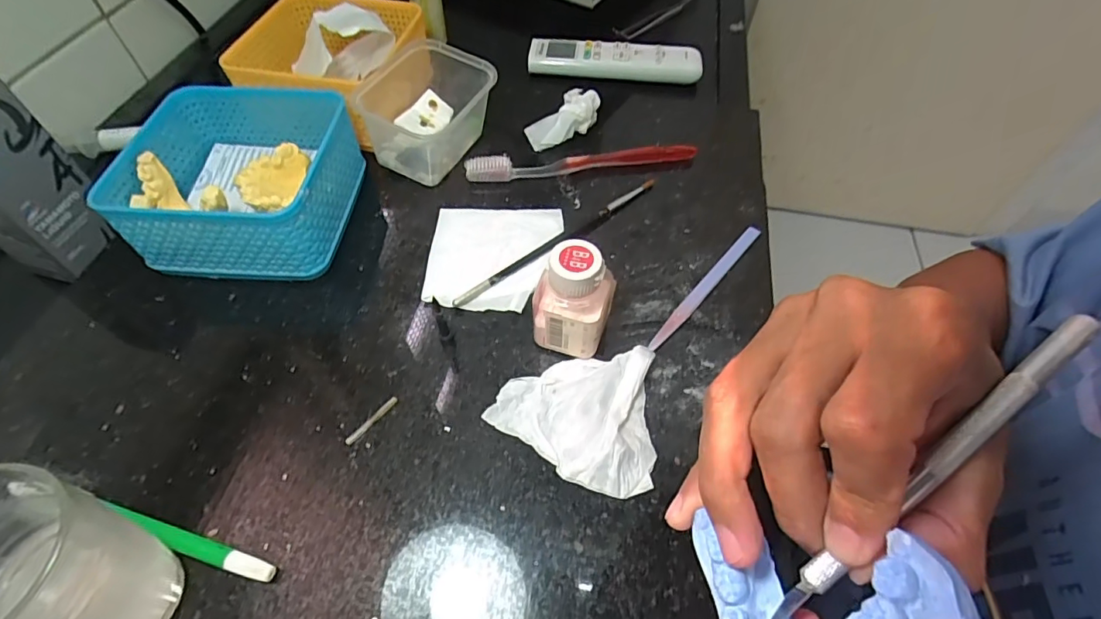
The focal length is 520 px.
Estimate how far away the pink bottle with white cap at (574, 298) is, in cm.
30.5
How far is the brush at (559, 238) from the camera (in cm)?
37.8
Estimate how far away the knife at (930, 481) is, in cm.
15.1
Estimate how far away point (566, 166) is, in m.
0.416
